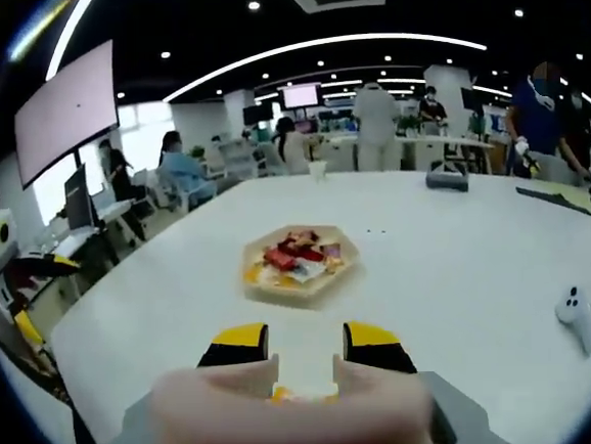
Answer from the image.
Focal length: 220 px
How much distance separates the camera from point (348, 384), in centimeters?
6.1 centimeters
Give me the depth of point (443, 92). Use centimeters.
360.5 centimeters
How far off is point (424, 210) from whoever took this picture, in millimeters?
507 millimeters
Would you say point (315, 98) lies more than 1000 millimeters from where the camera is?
yes
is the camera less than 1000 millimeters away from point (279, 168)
no
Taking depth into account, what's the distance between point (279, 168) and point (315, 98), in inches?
46.5 inches
